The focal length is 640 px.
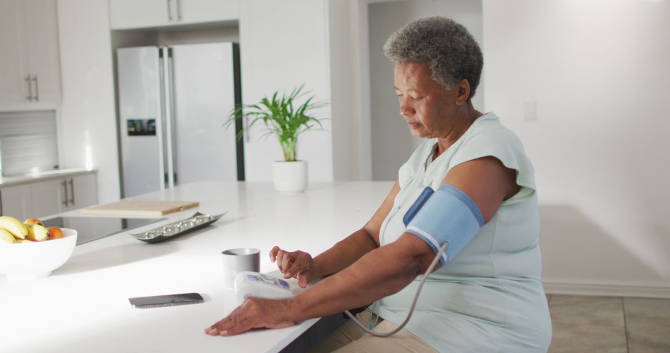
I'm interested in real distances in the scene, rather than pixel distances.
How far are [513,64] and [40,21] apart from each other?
317 centimetres

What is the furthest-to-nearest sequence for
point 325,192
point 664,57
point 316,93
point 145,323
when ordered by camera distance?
point 316,93 → point 664,57 → point 325,192 → point 145,323

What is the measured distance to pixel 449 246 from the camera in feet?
3.93

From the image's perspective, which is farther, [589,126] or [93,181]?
[93,181]

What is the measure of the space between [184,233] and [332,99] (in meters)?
2.26

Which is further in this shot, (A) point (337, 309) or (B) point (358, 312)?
(B) point (358, 312)

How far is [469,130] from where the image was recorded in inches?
54.6

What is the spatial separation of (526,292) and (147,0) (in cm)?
375

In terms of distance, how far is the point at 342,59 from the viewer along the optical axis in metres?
4.31

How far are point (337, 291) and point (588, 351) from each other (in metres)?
2.02

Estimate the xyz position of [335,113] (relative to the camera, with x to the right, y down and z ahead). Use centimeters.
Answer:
(0, -41, 409)

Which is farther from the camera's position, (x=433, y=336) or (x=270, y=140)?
(x=270, y=140)

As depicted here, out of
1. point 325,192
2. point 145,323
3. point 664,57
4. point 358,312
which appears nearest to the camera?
point 145,323

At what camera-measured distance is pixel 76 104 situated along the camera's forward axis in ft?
15.0

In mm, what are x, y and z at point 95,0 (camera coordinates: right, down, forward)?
(-1674, -1228, 4465)

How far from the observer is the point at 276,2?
4.07 meters

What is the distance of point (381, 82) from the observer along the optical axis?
5.15 m

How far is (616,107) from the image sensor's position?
11.2 feet

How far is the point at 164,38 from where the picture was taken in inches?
195

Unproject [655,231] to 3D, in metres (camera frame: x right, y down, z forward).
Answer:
(1.72, 0.29, 3.44)

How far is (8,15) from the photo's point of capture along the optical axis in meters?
4.16

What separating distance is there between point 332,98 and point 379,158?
53.4 inches

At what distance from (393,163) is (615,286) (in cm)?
214
